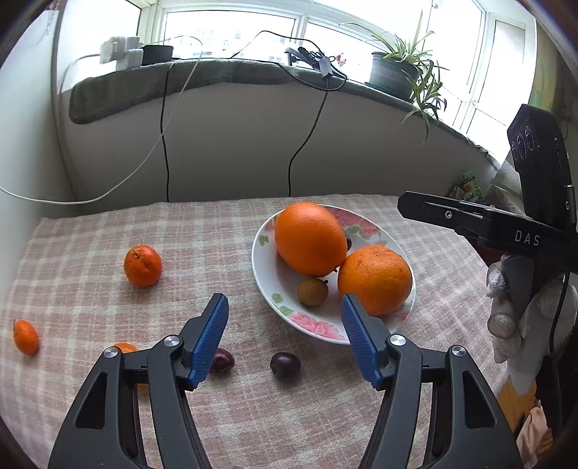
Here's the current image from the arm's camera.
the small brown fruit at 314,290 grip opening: 1.1 inches.
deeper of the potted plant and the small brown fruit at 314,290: The potted plant.
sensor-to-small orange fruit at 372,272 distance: 6.8 inches.
